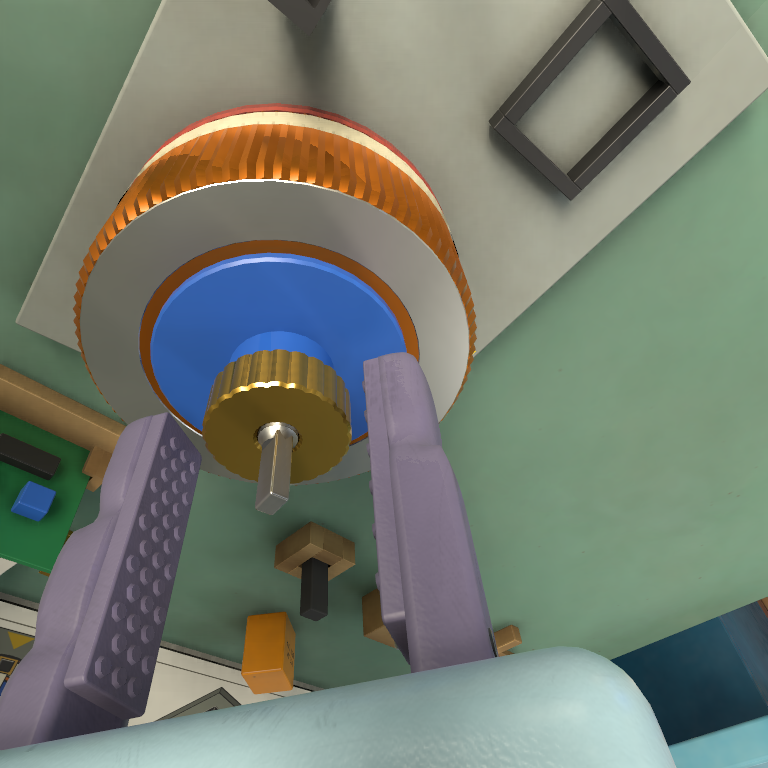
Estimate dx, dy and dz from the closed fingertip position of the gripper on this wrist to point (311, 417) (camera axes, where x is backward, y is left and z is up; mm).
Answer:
(9, 11, -6)

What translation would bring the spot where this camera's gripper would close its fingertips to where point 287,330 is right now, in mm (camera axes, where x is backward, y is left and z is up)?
(-2, 18, 13)

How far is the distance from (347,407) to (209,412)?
0.027 meters

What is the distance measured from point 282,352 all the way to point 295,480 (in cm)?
3.0

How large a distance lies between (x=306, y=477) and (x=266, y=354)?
0.029 meters

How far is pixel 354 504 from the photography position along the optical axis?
0.827ft

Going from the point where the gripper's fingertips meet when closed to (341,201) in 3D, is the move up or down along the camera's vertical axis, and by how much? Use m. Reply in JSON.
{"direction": "up", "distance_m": 0.036}

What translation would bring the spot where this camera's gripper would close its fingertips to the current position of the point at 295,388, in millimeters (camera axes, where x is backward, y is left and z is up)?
(14, 14, 0)

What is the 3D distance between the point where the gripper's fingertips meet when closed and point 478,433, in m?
0.118

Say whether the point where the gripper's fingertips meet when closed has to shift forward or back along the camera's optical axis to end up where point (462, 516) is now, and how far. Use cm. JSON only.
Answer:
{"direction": "back", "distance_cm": 3.7}

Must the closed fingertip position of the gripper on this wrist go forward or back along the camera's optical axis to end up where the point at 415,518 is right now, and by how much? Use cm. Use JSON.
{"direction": "back", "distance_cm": 3.7}

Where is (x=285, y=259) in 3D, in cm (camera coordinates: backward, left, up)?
(-11.0, 2.0, 2.5)

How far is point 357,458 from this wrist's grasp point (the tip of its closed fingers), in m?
0.040

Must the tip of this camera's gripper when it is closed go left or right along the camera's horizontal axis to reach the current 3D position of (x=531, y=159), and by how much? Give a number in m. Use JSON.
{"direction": "right", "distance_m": 0.040}

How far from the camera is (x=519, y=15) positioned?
0.124 meters

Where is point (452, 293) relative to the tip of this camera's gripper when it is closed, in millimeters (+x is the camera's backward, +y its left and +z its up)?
(-2, -18, 21)

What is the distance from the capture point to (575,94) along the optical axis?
136 millimetres

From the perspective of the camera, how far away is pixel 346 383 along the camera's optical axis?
0.433 ft

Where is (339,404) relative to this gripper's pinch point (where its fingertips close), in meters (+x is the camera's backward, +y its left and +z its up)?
(0.009, 0.006, -0.003)

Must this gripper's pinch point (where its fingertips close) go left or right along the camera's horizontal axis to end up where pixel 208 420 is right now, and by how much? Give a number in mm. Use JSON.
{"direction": "left", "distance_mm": 31}
